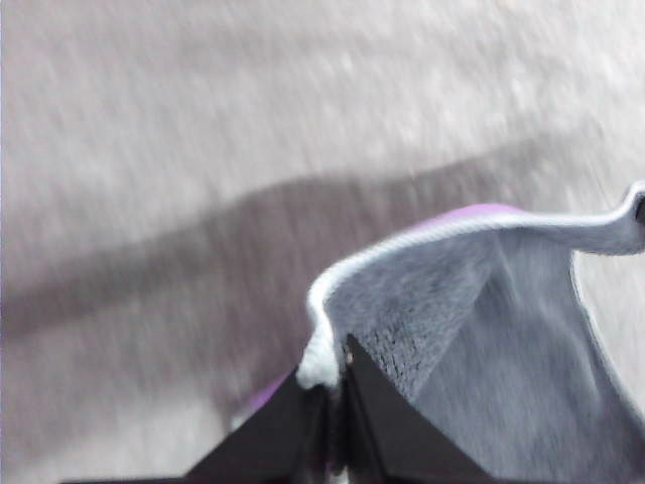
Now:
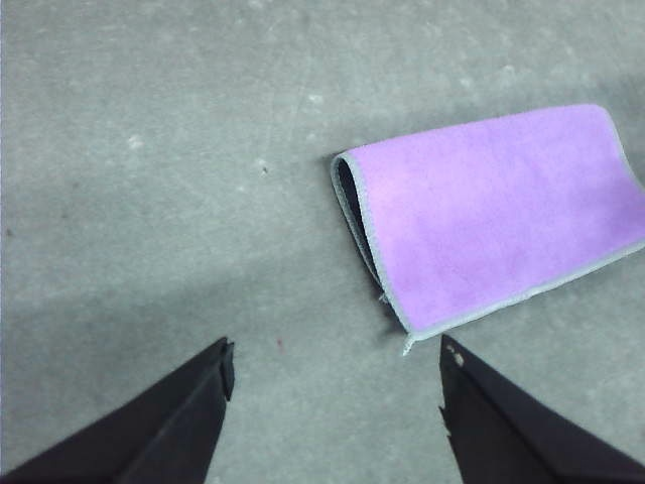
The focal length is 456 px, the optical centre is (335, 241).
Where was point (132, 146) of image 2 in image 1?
out of view
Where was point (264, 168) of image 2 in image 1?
out of view
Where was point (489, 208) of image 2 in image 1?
out of view
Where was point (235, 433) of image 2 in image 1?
out of view
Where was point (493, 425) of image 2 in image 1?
on the gripper
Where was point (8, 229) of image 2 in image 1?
out of view
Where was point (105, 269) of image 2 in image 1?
out of view
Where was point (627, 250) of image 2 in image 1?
out of view
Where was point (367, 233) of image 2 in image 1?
out of view
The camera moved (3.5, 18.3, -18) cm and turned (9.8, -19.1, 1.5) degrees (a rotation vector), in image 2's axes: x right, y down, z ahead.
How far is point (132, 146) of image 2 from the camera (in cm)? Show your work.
In image 1: out of view, so can't triangulate
Depth ≈ 28.8 cm
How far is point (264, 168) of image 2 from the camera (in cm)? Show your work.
In image 1: out of view, so can't triangulate
Depth ≈ 30.6 cm
